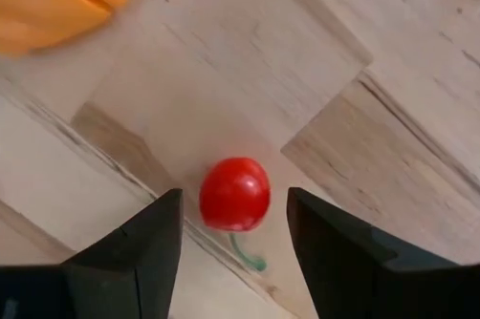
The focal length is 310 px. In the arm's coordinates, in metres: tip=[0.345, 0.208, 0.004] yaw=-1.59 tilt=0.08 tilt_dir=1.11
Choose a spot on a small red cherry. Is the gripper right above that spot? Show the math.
Small red cherry: at (234, 194)
Spot straight below the gripper: (239, 200)
Gap right in the picture: about -0.002 m
Gap up in the picture: about 0.007 m
Picture right, in the arm's axes = (cos(yaw), sin(yaw)) = (cos(-1.59), sin(-1.59)) = (-0.019, -1.000)
Picture up, in the arm's axes = (-sin(yaw), cos(yaw)) = (1.000, -0.019)
Move = gap right * picture right + gap up * picture up = -0.002 * (-0.019, -1.000) + 0.007 * (1.000, -0.019) = (0.007, 0.002) m
New position = tip + move = (0.345, 0.208) + (0.007, 0.002) = (0.352, 0.210) m
Length of the move = sqrt(0.007^2 + 0.002^2) = 0.007 m
Lined up (within 0.02 m)? 0.007 < 0.02, so yes
